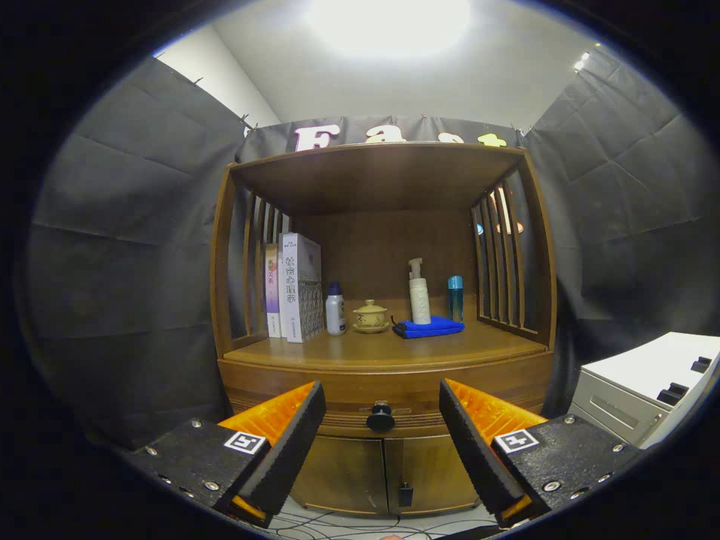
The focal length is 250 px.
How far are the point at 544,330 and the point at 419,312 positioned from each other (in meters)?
0.303

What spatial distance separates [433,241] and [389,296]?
0.710 feet

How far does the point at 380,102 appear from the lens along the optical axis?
1.760m

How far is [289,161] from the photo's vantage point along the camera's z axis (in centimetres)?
39.2

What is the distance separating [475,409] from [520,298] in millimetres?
374

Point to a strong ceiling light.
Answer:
[390, 22]

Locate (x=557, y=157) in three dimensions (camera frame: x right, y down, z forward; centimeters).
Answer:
(109.8, -77.0, 90.5)

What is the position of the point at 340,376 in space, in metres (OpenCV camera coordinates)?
(-0.030, 0.165, 0.303)

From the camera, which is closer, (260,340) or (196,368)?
(260,340)

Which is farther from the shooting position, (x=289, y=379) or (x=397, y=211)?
(x=397, y=211)

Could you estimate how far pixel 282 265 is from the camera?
479 mm

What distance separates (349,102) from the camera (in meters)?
1.808

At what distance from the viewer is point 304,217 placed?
712 millimetres

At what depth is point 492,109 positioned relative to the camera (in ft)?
5.044

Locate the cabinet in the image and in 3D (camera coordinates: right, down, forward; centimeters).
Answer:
(386, 300), at (7.2, 9.5, 66.1)

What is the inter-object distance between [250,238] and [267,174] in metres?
0.153

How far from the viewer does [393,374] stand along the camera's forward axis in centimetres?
29.6

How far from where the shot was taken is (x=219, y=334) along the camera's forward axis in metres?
0.342

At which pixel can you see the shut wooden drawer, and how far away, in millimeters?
(343, 394), 298 millimeters

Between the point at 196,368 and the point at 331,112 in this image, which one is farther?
the point at 331,112
